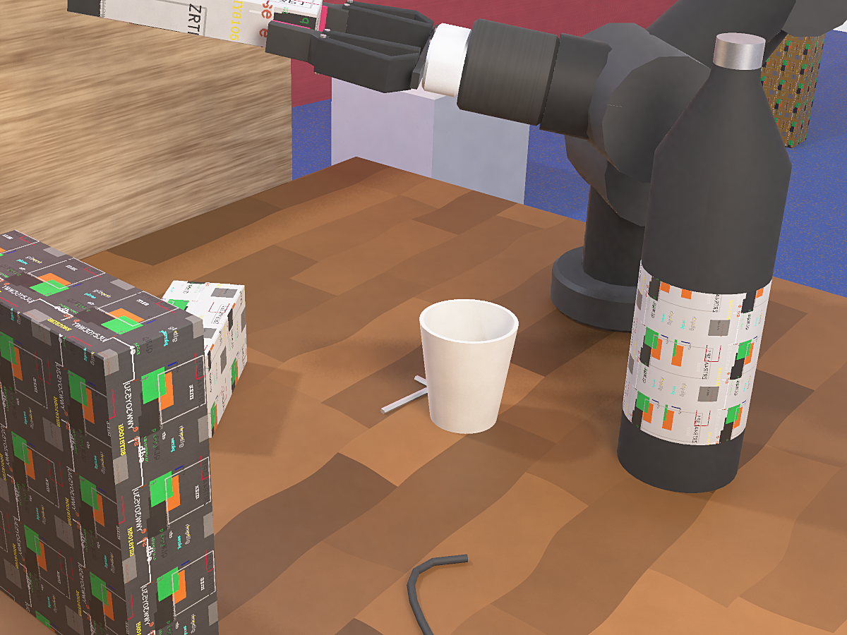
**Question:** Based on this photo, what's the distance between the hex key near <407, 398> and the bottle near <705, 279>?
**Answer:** 27.2 cm

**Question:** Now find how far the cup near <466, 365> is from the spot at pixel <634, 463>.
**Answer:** 13.8 cm

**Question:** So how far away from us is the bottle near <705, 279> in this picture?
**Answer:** 78.1 cm

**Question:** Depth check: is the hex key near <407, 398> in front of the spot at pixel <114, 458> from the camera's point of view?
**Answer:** No

